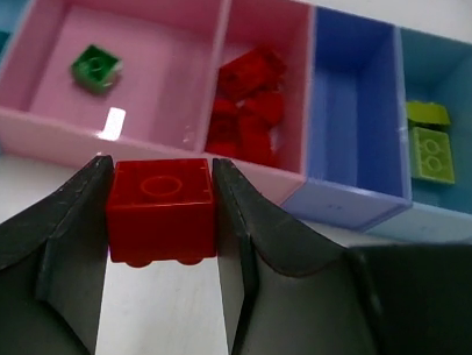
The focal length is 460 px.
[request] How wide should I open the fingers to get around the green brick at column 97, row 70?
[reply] That'd be about 3.8 centimetres.
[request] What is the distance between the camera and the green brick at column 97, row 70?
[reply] Somewhere near 38.3 centimetres.
